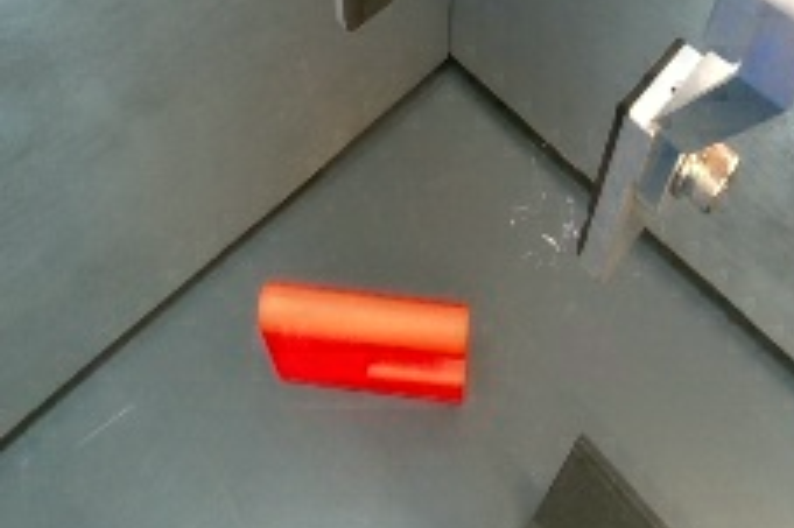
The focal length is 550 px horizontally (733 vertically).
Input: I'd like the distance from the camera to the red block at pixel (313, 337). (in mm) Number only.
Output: 262
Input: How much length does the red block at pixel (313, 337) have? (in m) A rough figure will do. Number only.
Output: 0.10
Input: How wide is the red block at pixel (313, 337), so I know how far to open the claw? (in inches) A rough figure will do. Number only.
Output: 2
